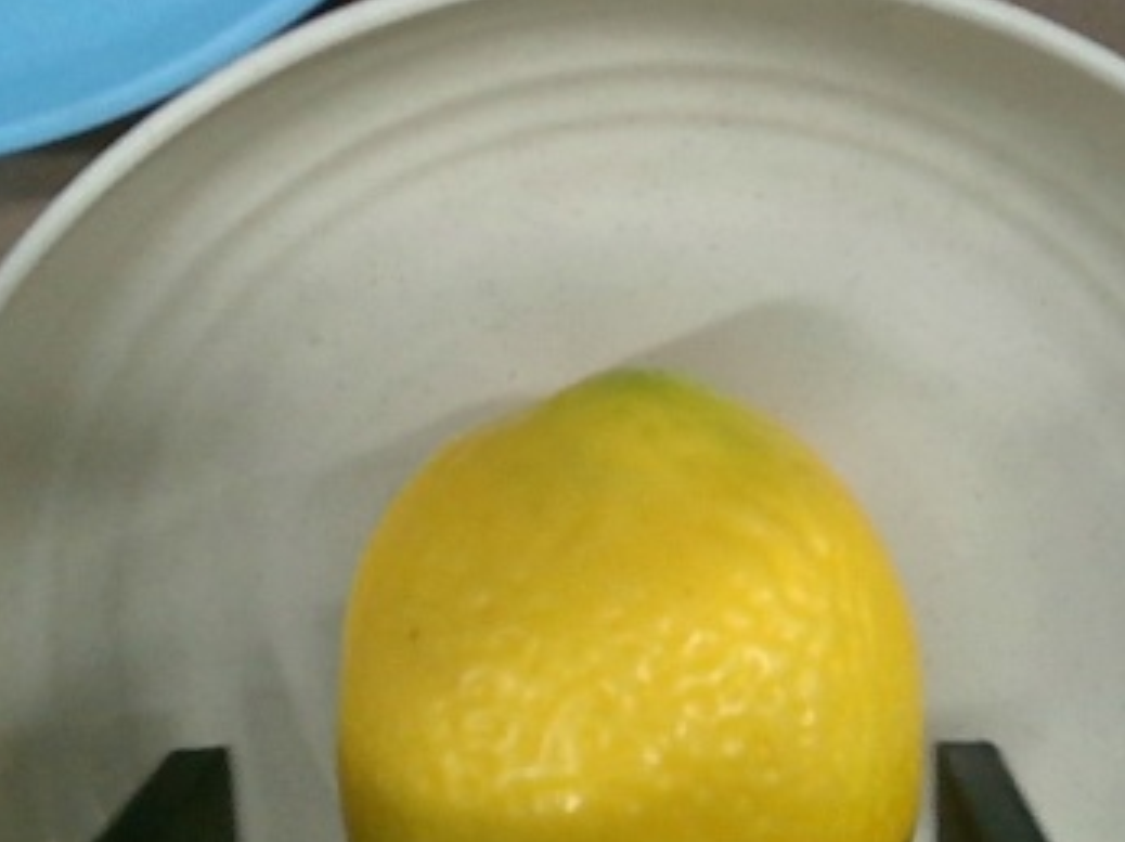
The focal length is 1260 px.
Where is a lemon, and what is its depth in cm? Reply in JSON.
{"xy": [635, 713], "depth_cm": 12.0}
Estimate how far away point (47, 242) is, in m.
0.134
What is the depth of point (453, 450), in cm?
14.4
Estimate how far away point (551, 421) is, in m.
0.138
